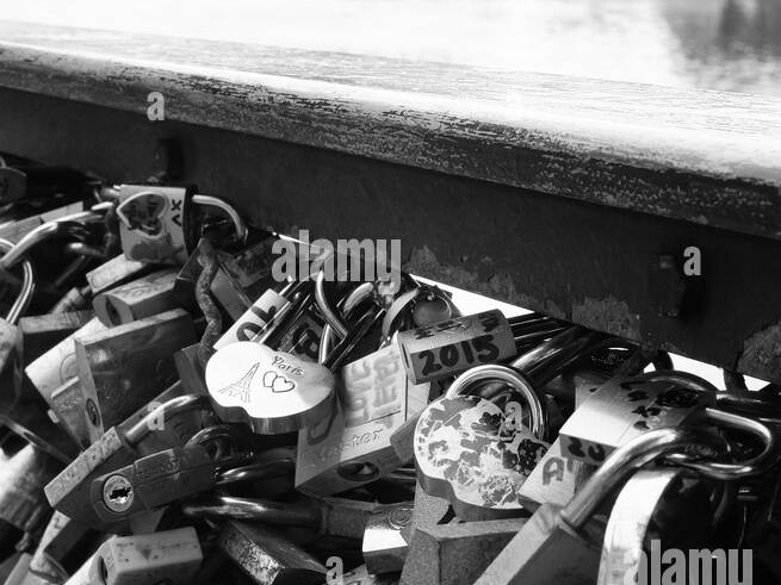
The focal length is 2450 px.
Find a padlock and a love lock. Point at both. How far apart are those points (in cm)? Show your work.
Padlock: at (562, 572), depth: about 60.5 cm
Love lock: at (481, 445), depth: about 65.8 cm
Offset in the image plane: about 3.3 cm
Depth offset = 65.8 - 60.5 = 5.3 cm
Total distance = sqrt(offset in the image plane^2 + depth offset^2) = sqrt(3.3^2 + 5.3^2) = 6.2 cm
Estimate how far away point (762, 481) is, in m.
0.615
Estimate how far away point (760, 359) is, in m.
0.610
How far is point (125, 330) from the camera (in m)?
0.810
